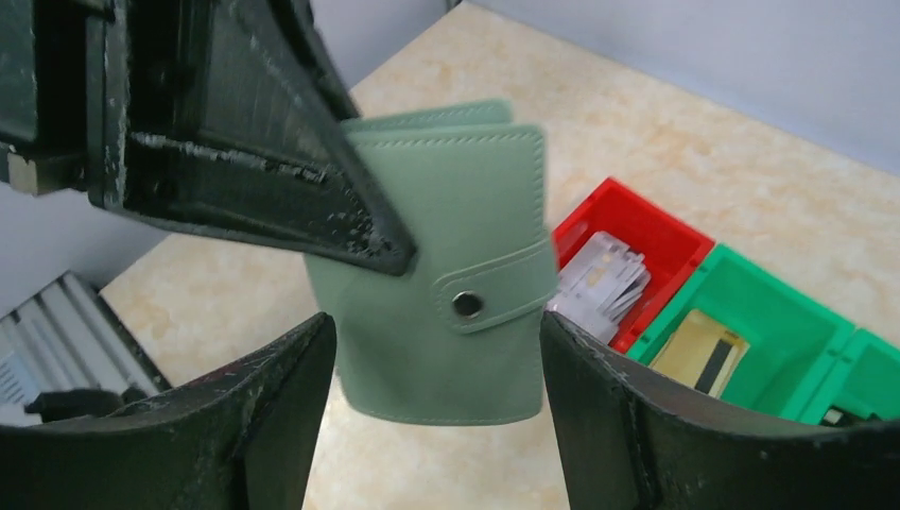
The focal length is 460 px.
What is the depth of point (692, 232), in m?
0.43
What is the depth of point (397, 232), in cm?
13.3
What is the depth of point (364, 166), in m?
0.13
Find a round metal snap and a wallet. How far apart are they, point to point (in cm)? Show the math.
Round metal snap: pixel (467, 302), depth ≈ 14.5 cm
Wallet: pixel (438, 324), depth ≈ 14.9 cm
Difference across the image ≈ 1.2 cm
Depth difference = 14.9 − 14.5 = 0.4 cm
Total distance = √(difference across the image² + depth difference²) = √(1.2² + 0.4²) = 1.3 cm
